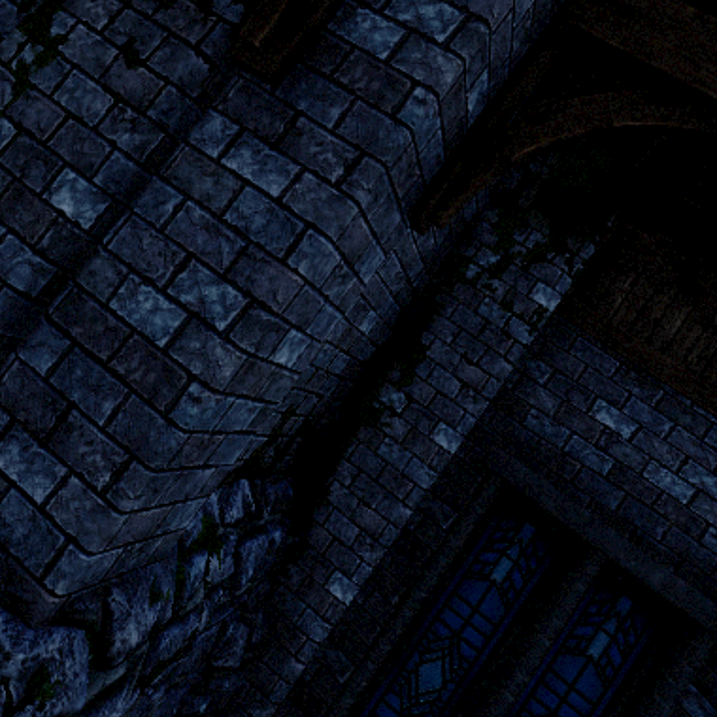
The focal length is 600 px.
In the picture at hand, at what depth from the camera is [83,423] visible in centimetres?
249

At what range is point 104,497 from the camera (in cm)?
244

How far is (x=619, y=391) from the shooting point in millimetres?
5157

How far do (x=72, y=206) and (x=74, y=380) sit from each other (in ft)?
2.44

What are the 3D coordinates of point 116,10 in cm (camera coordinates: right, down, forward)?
(-110, -160, 274)

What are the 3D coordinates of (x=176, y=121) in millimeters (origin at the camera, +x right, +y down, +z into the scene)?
(-791, -1053, 2657)

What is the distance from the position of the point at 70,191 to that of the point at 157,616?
2051 millimetres

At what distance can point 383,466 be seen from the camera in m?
5.22

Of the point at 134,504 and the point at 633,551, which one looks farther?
the point at 633,551

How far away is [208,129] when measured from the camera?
8.40 ft

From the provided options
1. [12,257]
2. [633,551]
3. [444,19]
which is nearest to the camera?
[444,19]

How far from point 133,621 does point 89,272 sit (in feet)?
5.10

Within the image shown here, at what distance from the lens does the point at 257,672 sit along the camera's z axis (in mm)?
5233

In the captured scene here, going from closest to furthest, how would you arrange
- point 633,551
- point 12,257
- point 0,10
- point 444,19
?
point 444,19 < point 12,257 < point 0,10 < point 633,551

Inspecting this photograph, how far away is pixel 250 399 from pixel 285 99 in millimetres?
1311

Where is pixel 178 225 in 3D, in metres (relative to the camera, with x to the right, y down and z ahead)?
(-0.73, -0.56, 2.53)

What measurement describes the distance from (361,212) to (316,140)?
35 cm

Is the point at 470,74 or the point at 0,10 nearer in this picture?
the point at 470,74

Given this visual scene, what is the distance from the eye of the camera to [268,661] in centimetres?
523

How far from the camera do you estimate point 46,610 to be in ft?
7.99

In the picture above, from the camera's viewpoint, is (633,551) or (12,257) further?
(633,551)

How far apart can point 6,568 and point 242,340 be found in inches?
47.8

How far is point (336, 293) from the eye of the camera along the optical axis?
2.84m
